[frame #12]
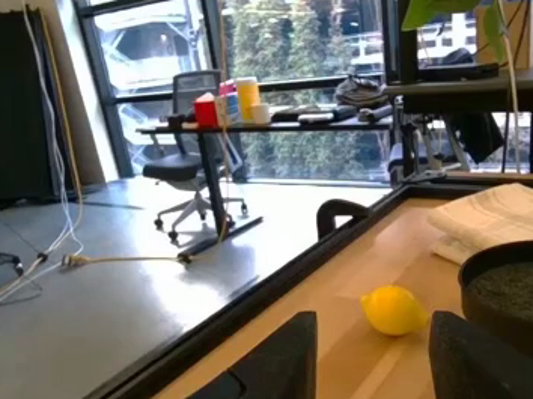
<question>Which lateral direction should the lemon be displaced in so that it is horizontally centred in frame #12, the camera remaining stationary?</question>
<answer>left</answer>
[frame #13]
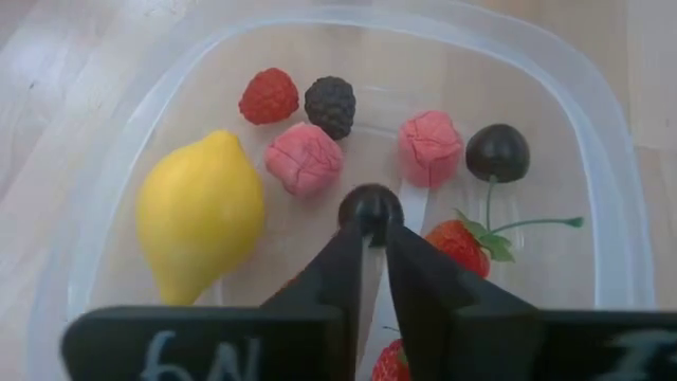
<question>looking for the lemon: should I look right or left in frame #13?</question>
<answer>left</answer>
